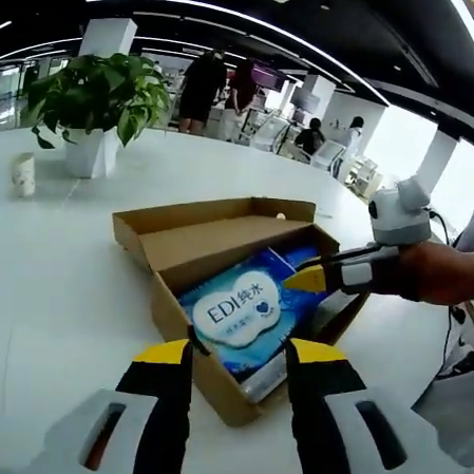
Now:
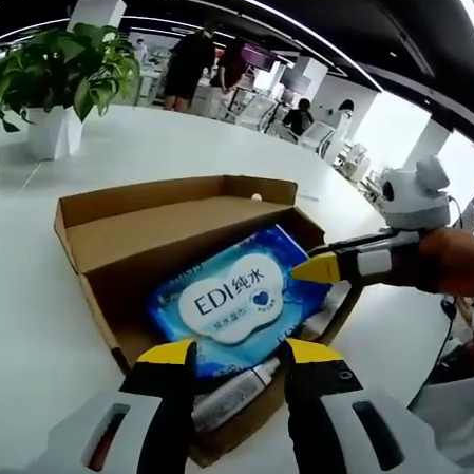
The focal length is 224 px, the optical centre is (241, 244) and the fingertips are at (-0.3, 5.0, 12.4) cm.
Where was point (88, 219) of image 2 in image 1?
[152, 229]
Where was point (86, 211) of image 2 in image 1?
[147, 223]
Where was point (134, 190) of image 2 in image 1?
[180, 209]
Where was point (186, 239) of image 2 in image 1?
[225, 251]
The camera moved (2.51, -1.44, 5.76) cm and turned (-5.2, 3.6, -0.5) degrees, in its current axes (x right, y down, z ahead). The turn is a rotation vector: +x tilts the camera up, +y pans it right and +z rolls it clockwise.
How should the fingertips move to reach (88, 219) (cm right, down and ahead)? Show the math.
In image 1: (152, 229)
Lens distortion: too large to triangulate
Depth ≈ 24.0 cm
Right of the camera ≈ -20.0 cm
Down from the camera ≈ -3.3 cm
From the fingertips = (right, down, depth) - fingertips = (-20.0, -3.3, 24.0) - (-0.3, 5.0, 12.4) = (-19.7, -8.3, 11.6) cm
Between the fingers? no
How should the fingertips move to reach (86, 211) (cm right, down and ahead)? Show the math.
In image 1: (147, 223)
Lens distortion: too large to triangulate
Depth ≈ 23.6 cm
Right of the camera ≈ -20.2 cm
Down from the camera ≈ -4.2 cm
From the fingertips = (right, down, depth) - fingertips = (-20.2, -4.2, 23.6) - (-0.3, 5.0, 12.4) = (-19.9, -9.2, 11.2) cm
Between the fingers? no
